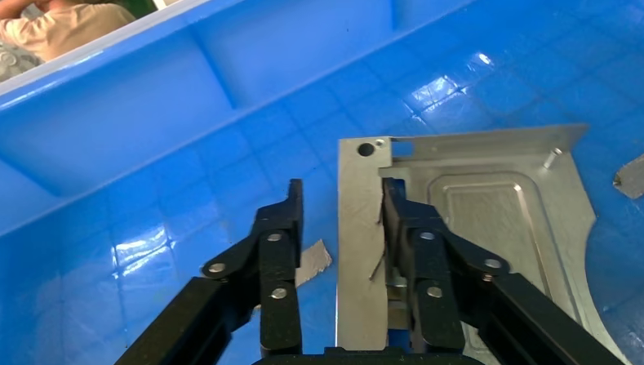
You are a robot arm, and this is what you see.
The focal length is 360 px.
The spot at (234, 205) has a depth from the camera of 0.319 metres.
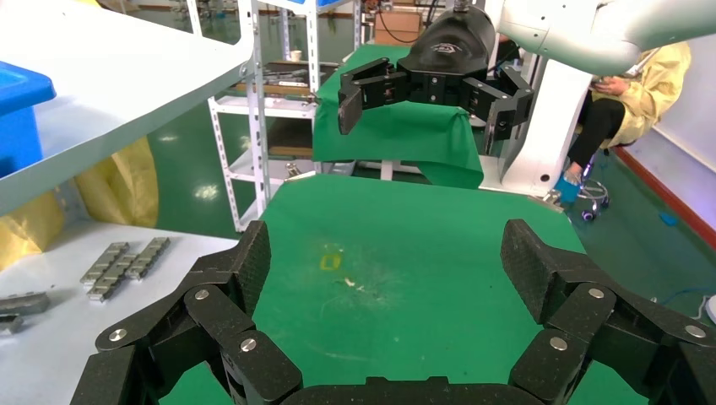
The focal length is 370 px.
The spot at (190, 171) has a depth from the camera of 2.656 metres.
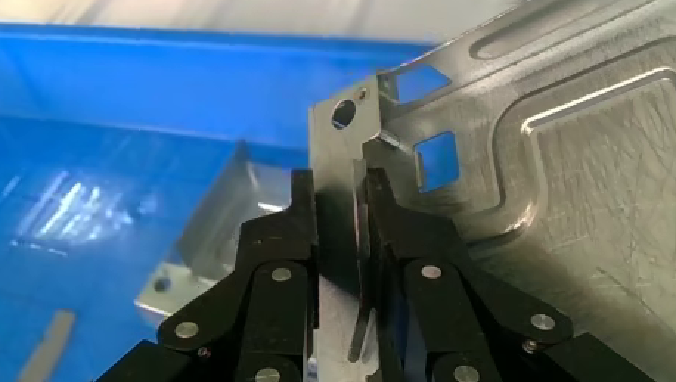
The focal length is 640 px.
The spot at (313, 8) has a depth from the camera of 0.490 metres.
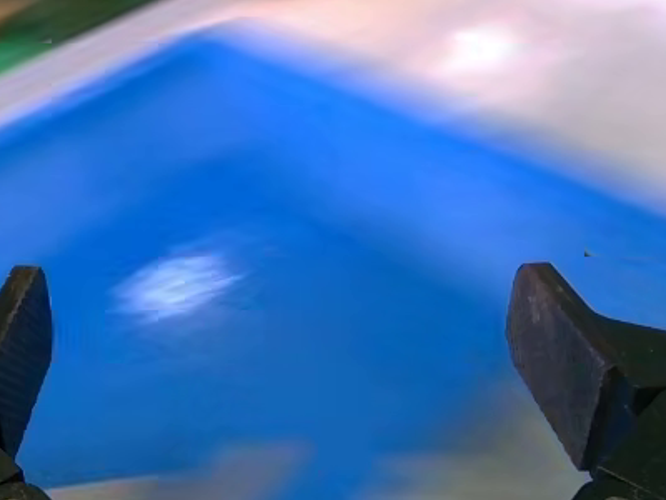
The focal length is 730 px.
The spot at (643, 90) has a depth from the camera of 0.484 metres.
